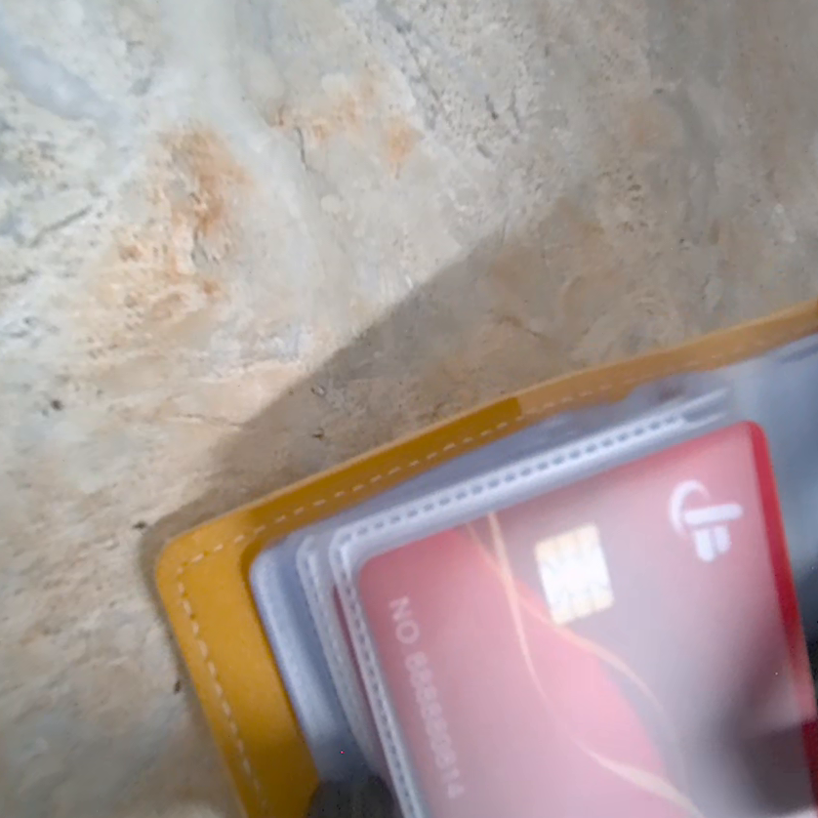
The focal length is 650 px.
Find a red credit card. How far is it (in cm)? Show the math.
Pixel: (585, 632)
Edges: (395, 780), (813, 700)
Span in the image = √((813 − 395)² + (780 − 700)²) = 426 px
Actual span ≈ 5.7 cm
Depth = focal length × actual span / span in the image = 650 × 5.7 / 426 = 8.7 cm
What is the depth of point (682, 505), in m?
0.082
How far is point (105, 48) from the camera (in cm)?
8.5
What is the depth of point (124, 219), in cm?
8.6
